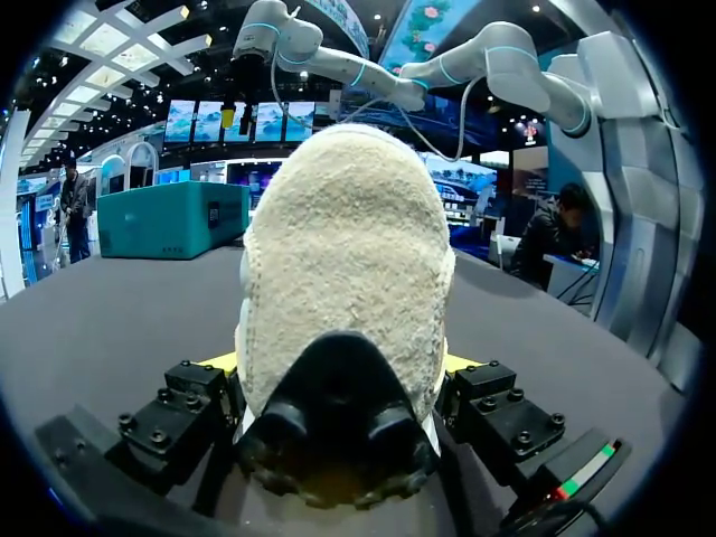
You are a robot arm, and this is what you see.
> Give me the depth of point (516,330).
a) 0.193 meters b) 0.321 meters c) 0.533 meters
a
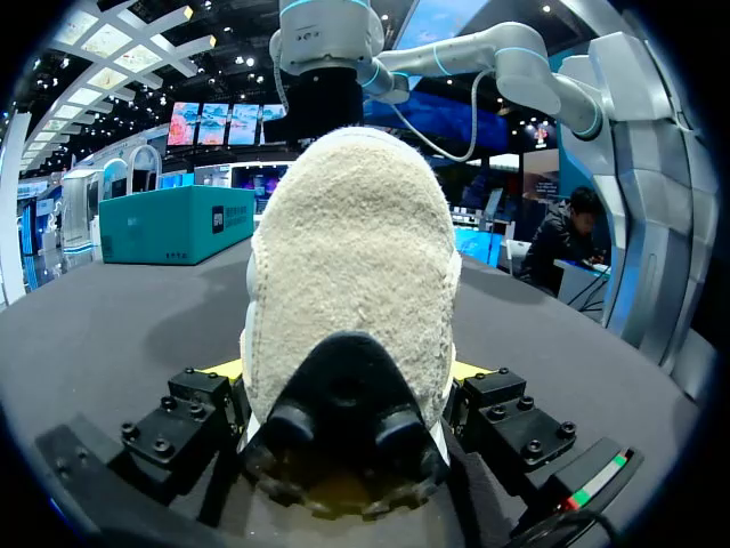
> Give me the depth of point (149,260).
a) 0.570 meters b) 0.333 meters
b
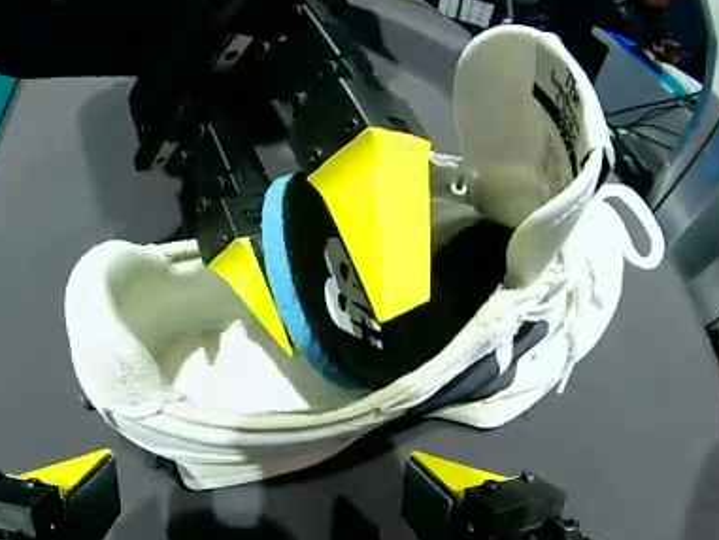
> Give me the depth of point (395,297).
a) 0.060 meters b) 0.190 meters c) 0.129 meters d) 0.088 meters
d
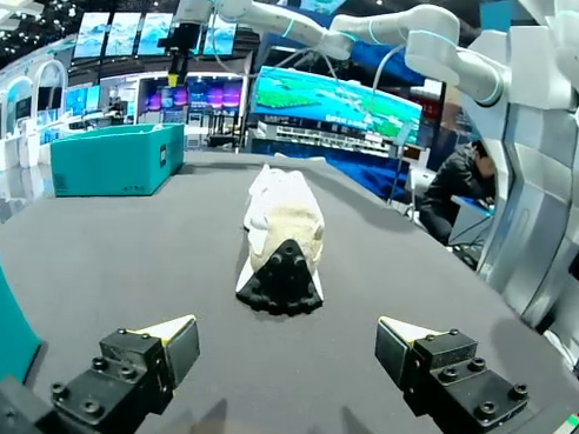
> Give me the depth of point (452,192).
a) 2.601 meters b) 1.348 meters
b
